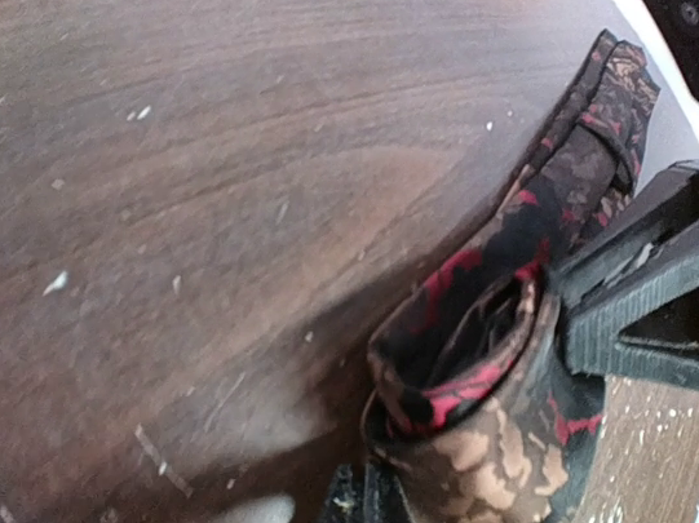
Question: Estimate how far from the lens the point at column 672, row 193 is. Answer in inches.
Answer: 4.6 in.

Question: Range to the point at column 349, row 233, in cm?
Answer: 11.8 cm.

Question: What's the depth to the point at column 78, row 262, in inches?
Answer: 3.2 in.

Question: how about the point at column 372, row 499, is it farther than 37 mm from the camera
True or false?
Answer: True.

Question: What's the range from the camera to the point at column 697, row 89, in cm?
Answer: 10.0 cm.

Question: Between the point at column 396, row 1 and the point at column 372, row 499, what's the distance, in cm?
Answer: 18.3 cm.

